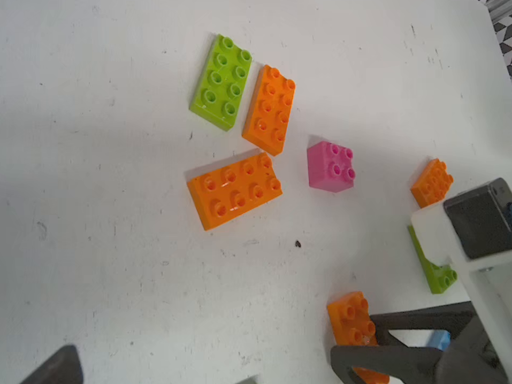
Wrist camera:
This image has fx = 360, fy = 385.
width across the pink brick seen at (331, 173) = 3.6 centimetres.
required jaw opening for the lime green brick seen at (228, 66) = 3.1 centimetres.
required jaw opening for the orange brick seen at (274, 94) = 3.2 centimetres.
